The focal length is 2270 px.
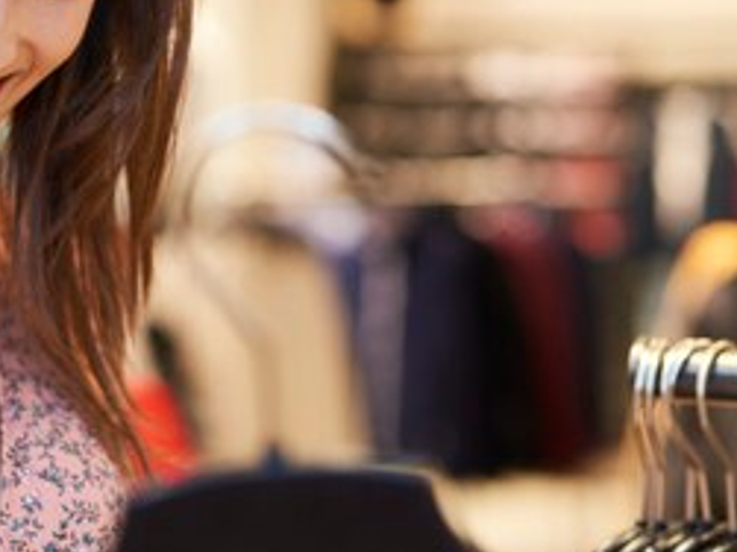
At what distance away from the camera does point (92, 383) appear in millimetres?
1579

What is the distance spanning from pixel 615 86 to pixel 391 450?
1996 mm

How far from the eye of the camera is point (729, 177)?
22.1 ft

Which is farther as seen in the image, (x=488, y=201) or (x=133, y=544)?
(x=488, y=201)

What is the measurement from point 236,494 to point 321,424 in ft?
23.9

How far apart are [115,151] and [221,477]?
72cm

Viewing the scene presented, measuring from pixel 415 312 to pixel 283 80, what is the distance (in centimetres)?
240

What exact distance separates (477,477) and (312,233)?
805mm

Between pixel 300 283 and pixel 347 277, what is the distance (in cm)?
211

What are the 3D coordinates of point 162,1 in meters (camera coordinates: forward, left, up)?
(1.58, 0.14, 0.19)

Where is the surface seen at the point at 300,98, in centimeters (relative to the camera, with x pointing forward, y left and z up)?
(819, 24, 64)

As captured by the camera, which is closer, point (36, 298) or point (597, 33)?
point (36, 298)

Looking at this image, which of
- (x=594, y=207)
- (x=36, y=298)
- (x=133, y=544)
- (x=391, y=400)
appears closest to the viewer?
(x=133, y=544)

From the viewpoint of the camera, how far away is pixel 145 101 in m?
1.59

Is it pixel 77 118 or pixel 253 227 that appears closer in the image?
pixel 77 118

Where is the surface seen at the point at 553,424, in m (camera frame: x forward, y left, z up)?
(5.96, -0.47, -0.38)

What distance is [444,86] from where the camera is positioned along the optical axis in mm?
7557

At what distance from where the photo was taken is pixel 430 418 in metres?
5.81

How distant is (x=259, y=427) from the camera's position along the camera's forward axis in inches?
306

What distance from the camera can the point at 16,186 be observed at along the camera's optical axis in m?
1.60

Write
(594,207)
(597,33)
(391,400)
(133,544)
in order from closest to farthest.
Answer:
(133,544) → (391,400) → (594,207) → (597,33)

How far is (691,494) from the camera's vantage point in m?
1.57

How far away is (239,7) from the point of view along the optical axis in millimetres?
7799
